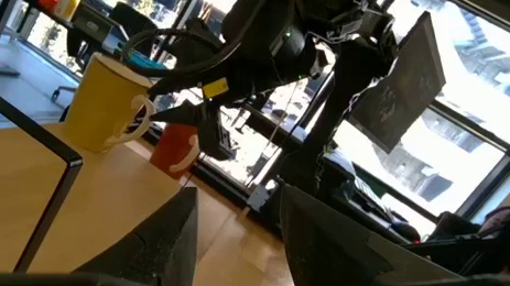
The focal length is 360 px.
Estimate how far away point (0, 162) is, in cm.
36.3
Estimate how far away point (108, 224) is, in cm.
37.5
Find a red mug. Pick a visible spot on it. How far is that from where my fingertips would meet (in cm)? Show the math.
Where the fingertips would meet: at (237, 200), depth ≈ 11.0 cm
Red mug: at (175, 152), depth ≈ 68.0 cm
Ahead = object depth - fingertip depth = 68.0 - 11.0 = 57.0 cm
Right of the fingertips ≈ -6.5 cm
Down from the fingertips ≈ 0.8 cm
Distance = √(ahead² + right² + down²) = √(57.0² + (-6.5)² + 0.8²) = 57.4 cm
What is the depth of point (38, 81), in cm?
305.3
